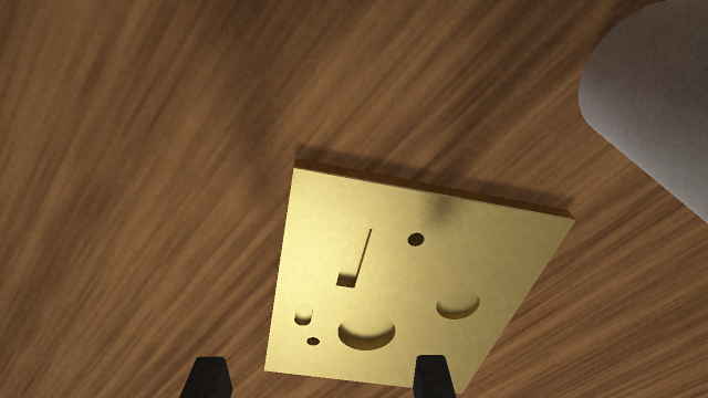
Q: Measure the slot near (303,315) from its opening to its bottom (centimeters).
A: 0.3
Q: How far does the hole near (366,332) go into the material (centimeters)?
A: 0.6
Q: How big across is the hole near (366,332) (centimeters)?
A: 3.1
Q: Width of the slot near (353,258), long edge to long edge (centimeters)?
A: 0.9
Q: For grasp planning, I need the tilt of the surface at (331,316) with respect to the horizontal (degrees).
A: 0
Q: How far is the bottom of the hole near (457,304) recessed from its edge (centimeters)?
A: 0.3
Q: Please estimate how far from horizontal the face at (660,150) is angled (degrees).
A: 85
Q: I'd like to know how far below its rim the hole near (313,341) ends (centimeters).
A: 0.4
